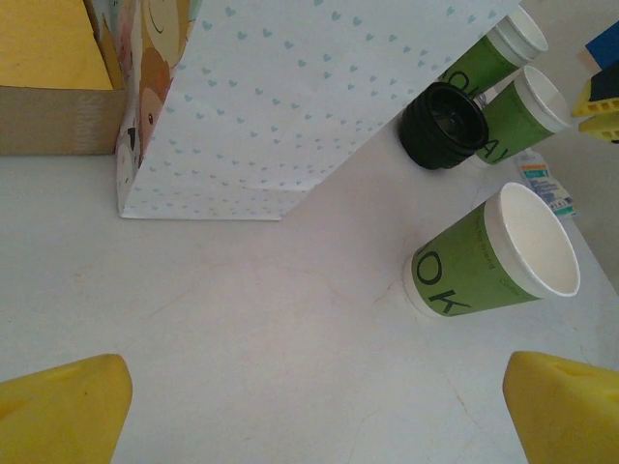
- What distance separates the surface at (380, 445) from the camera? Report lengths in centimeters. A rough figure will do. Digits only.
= 25
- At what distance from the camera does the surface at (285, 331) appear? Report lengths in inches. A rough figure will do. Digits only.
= 10
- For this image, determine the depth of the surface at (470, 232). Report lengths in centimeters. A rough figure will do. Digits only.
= 27
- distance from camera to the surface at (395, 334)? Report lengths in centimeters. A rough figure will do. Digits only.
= 30
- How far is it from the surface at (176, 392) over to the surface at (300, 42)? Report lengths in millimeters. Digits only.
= 183
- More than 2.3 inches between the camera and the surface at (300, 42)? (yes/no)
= Yes
